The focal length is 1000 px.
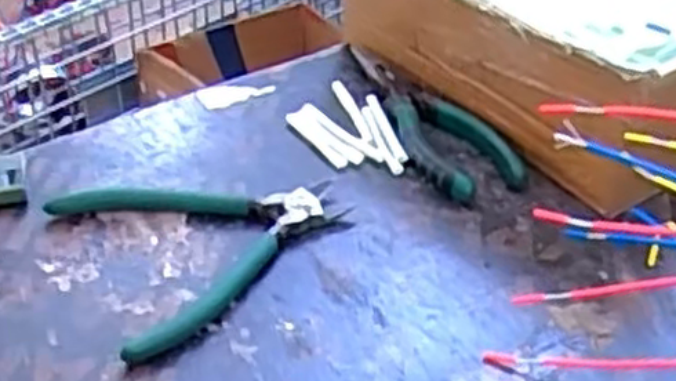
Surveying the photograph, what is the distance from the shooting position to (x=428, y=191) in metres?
0.541

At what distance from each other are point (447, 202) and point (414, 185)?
0.074ft

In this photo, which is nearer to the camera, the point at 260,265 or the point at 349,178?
the point at 260,265

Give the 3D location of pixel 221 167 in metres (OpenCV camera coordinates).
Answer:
(-0.065, -0.013, 0.556)

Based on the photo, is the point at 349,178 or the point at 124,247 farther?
the point at 349,178

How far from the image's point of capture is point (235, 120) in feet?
1.940

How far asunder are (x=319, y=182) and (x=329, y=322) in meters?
0.096

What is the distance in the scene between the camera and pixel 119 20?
118.2 cm

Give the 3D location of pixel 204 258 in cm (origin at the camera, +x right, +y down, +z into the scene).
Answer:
(-6.5, 3.4, 49.2)

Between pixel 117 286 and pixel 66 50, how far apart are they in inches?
28.88

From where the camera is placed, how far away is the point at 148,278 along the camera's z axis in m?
0.481

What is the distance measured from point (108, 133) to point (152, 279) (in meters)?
0.133

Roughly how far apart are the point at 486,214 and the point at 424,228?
0.121 feet

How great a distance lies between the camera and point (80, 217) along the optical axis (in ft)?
1.689

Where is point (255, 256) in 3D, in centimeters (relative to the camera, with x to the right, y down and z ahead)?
(-4.0, 3.2, 49.0)

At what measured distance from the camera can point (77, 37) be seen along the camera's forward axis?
3.801 feet

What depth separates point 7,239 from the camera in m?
0.503

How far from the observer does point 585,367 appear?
1.451ft

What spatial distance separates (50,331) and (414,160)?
0.708 feet

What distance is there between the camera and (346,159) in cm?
55.9

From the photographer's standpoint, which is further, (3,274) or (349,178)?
(349,178)
